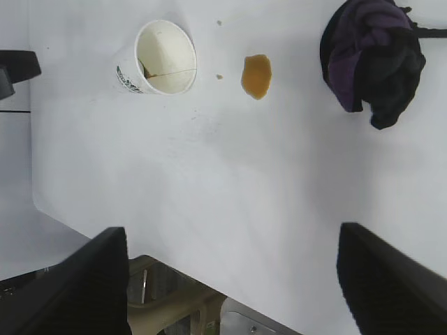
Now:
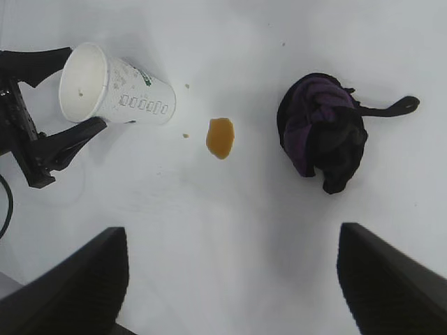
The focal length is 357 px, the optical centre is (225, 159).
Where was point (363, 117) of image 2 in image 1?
[420, 40]
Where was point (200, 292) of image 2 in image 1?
[240, 234]
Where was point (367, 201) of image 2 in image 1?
[422, 135]
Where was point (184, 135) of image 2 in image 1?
[218, 76]
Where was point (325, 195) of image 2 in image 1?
[374, 131]
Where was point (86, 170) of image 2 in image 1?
[122, 118]
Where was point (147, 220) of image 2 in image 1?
[185, 166]
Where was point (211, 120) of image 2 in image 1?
[247, 58]
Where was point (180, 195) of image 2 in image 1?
[216, 139]
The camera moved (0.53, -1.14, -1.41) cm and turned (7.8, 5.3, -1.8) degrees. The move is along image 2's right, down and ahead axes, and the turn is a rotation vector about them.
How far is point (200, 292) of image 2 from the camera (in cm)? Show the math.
Same point in image 1: (240, 234)
Lens distortion: small
Without the rotation = (240, 234) rotated by (-7.8, -5.3, 1.8) degrees = (204, 287)
Disparity in y = 287 − 292 = -5 px, too small to triangulate
Estimated depth ≈ 41.0 cm
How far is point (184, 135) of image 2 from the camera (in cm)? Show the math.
Same point in image 1: (218, 76)
Lens distortion: small
Without the rotation = (218, 76) rotated by (-7.8, -5.3, 1.8) degrees = (187, 125)
Disparity in y = 125 − 135 = -10 px
Pixels from centre = 125 − 159 = -34 px
Depth = (focal length × move down − pixels from centre × move ahead) ÷ disparity = (357 × (-1.14) − (-34) × (-1.41)) ÷ (-10) = (-406.98 − 47.94) ÷ (-10) = -454.92 ÷ (-10) = 45.5 cm
